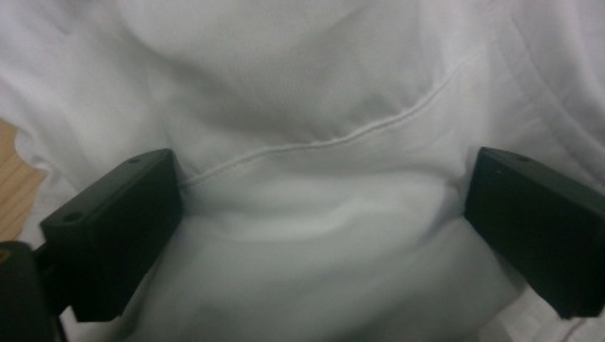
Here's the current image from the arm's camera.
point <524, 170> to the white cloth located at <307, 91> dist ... 5.8 centimetres
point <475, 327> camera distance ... 8.7 centimetres
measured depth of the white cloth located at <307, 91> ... 8.7 centimetres
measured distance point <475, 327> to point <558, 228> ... 4.0 centimetres
